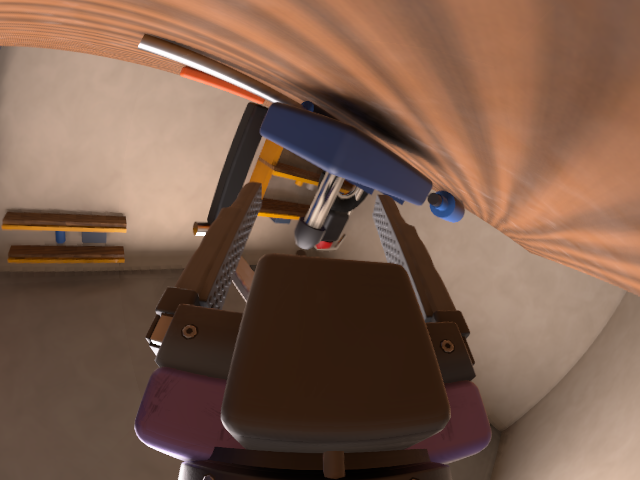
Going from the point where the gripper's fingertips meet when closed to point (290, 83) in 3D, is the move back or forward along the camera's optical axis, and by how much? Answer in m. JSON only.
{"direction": "forward", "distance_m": 0.060}

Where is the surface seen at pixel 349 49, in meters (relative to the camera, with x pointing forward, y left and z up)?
(0.088, -0.013, 0.081)

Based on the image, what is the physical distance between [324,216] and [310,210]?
0.014 meters

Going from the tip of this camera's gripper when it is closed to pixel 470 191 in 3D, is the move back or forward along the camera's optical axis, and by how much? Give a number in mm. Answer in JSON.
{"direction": "forward", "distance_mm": 205}

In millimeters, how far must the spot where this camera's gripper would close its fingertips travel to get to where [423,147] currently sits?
152

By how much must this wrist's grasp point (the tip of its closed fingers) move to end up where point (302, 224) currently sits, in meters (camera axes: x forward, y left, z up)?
(0.067, 0.015, -0.013)

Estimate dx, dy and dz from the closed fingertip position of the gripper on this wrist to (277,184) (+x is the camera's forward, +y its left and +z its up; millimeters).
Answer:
(3118, 556, 701)

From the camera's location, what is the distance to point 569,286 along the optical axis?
2.026 metres

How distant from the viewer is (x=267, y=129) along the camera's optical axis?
0.755ft

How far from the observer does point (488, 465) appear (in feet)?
5.774

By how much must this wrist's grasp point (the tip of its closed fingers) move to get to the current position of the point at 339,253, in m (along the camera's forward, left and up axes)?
(4.205, -0.334, -0.257)

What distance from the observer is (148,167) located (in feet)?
6.721

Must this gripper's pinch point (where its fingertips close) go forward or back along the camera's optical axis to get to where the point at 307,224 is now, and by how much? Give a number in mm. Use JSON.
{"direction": "forward", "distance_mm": 68}

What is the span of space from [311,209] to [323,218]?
14 millimetres

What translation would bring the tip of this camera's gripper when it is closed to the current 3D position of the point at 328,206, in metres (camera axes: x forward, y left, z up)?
(0.063, -0.008, 0.003)

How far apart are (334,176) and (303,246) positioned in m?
0.071

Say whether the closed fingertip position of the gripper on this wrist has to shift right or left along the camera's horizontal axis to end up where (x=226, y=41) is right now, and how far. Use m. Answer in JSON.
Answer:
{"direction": "left", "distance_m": 0.064}

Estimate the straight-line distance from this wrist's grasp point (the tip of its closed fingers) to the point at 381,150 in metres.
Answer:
0.077

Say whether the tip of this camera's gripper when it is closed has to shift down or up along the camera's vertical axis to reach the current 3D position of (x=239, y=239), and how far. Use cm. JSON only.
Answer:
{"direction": "down", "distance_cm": 2.7}

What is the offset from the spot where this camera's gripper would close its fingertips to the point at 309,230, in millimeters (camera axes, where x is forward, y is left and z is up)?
(65, 9, -18)
